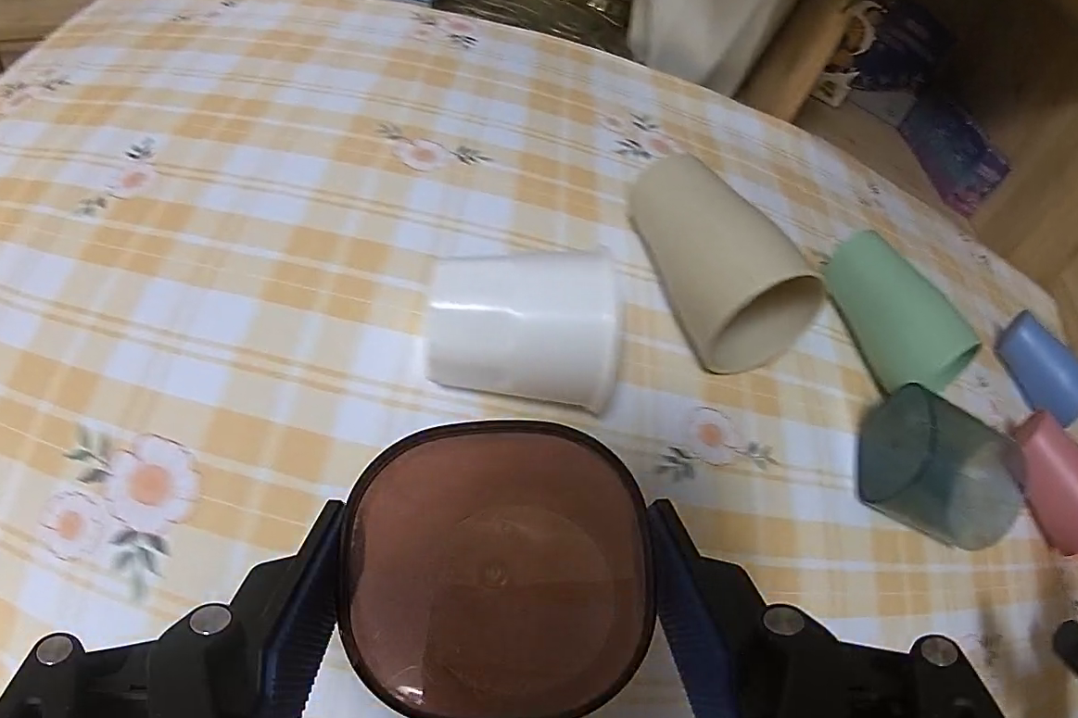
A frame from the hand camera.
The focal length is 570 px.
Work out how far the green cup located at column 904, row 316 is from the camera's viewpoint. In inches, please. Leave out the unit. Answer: 11
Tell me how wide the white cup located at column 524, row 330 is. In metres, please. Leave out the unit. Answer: 0.07
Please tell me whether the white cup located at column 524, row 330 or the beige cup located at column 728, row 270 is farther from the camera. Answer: beige cup
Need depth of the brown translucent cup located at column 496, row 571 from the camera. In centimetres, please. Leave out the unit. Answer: 9
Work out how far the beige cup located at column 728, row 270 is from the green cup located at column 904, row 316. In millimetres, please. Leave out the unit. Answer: 140
